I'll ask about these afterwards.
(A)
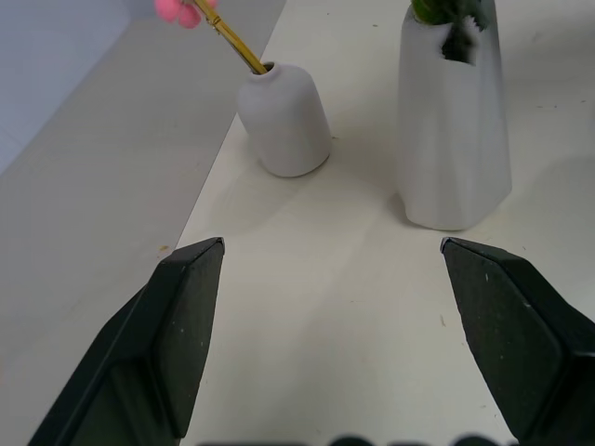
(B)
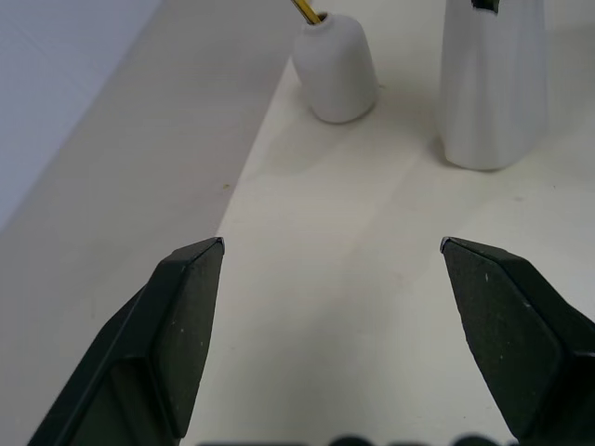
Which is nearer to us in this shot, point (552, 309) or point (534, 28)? Point (552, 309).
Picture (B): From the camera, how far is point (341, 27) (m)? Around 0.325 m.
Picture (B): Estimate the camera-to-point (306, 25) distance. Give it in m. The depth is 0.331 m.
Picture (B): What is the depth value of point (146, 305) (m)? Estimated at 0.066 m.
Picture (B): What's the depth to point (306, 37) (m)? Estimated at 0.332 m.
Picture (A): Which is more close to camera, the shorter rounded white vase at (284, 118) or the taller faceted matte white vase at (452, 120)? The taller faceted matte white vase sits closer.
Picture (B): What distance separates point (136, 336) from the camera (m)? Point (136, 336) sits about 0.060 m away.
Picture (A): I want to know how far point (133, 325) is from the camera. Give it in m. Depth: 0.062 m.
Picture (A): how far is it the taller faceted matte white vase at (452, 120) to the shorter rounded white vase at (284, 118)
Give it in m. ~0.147 m
